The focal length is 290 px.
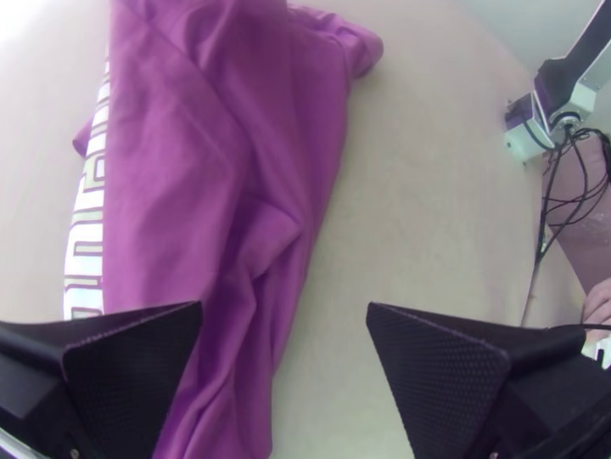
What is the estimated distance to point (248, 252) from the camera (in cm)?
16.6

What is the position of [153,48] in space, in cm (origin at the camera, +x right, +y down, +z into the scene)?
(-9.2, -11.4, 13.8)

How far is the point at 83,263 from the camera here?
5.53 inches

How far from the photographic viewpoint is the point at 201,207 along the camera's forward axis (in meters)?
0.146

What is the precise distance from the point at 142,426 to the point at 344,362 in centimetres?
16.9

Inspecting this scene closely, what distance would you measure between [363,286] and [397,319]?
130 mm

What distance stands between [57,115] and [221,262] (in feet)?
0.655

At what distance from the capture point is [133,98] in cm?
14.1

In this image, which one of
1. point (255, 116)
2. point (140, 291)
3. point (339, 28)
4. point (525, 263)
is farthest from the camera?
point (525, 263)

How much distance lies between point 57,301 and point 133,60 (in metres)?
0.174

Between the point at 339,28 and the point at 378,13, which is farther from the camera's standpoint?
the point at 378,13

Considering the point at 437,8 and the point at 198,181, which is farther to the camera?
the point at 437,8

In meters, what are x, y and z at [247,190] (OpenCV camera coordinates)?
(-0.034, -0.023, 0.170)

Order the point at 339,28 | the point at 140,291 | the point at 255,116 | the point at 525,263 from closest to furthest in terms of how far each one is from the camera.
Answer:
1. the point at 140,291
2. the point at 255,116
3. the point at 339,28
4. the point at 525,263

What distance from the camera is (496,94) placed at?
0.336m

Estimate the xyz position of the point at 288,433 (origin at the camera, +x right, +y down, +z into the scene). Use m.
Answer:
(-0.010, 0.153, 0.182)

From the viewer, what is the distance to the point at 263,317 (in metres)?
0.175

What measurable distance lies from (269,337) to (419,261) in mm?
141

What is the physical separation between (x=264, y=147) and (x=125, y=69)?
0.105 meters

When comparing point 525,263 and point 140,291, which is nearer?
point 140,291

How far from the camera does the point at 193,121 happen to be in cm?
14.7

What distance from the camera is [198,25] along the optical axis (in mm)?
141

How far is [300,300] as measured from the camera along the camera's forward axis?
0.202 meters
